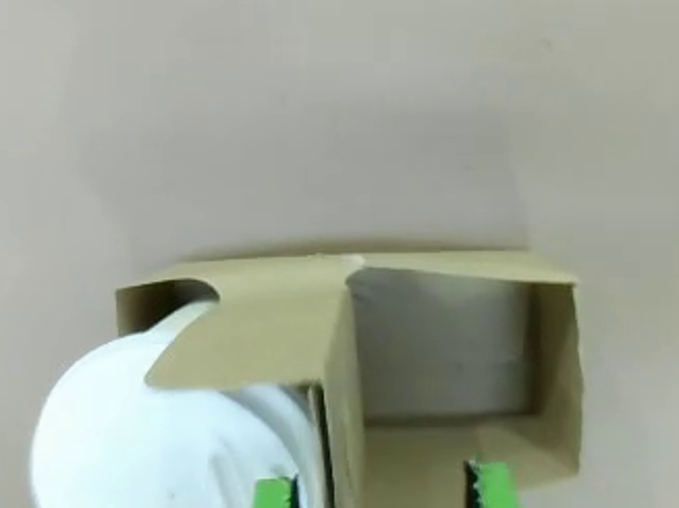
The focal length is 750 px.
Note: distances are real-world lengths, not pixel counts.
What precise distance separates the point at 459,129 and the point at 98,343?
208mm

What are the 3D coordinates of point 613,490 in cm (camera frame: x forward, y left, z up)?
(36.9, -14.7, -12.3)

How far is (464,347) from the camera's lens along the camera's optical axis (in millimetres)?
364

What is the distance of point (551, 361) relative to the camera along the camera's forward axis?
1.164ft

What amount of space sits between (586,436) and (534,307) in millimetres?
74

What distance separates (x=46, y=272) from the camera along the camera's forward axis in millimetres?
367

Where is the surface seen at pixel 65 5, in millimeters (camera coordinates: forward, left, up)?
(354, 138, 129)

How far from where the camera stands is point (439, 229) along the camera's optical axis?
358 millimetres

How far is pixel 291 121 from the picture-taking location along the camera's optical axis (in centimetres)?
35.6

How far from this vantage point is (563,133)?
0.352 metres

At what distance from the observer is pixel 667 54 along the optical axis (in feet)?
1.133

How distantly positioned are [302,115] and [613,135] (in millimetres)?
151

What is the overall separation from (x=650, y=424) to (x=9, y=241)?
1.140 ft

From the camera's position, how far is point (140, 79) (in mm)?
356

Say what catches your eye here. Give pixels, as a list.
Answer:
- seated cup [136, 480]
